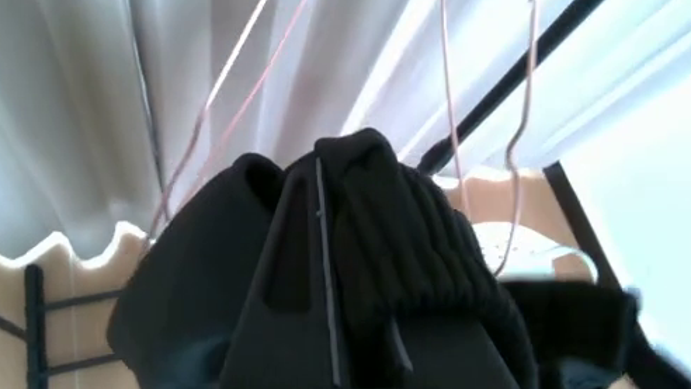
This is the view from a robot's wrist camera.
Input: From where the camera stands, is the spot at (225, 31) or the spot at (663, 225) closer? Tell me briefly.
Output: The spot at (225, 31), by the look of it.
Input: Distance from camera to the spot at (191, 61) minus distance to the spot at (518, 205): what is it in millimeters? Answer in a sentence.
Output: Depth difference is -983 millimetres.
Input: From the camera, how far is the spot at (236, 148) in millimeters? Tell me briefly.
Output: 1039 millimetres.
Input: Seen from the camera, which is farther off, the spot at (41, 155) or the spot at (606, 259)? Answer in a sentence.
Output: The farther one is the spot at (606, 259).
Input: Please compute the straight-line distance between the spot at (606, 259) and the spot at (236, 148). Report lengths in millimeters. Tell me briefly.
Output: Approximately 1321 millimetres.
